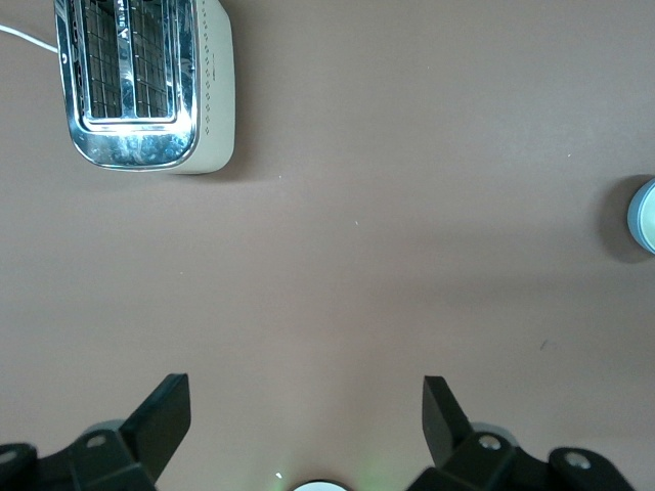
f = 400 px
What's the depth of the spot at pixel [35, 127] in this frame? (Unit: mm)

Roughly 615 mm.

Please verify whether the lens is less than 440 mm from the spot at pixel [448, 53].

Nope.

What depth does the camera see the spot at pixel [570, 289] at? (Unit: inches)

Roughly 25 in.

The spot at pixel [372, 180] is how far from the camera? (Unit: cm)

Roughly 62 cm.

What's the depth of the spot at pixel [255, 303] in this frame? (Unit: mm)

Roughly 653 mm.

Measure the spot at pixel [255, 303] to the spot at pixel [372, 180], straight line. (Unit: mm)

Roughly 273 mm.

